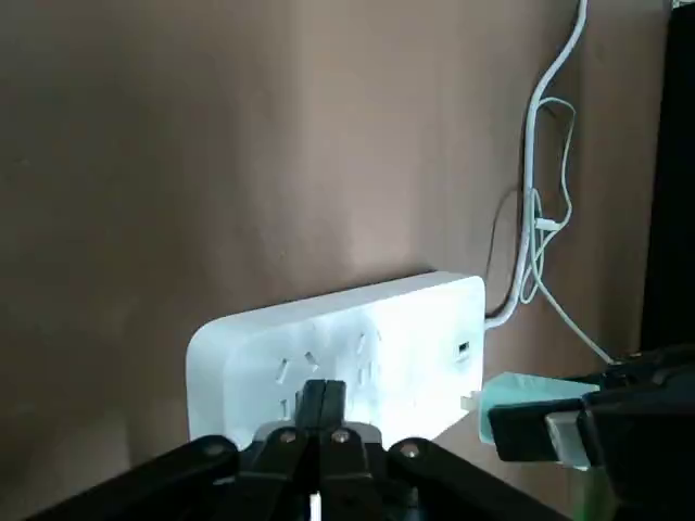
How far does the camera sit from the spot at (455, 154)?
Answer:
~11.1 in
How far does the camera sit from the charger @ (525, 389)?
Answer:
~8.1 in
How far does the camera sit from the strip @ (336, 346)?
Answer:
~6.6 in
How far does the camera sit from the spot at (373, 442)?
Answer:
~4.6 in
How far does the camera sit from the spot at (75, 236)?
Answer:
~4.8 in
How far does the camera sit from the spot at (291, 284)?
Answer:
~7.3 in
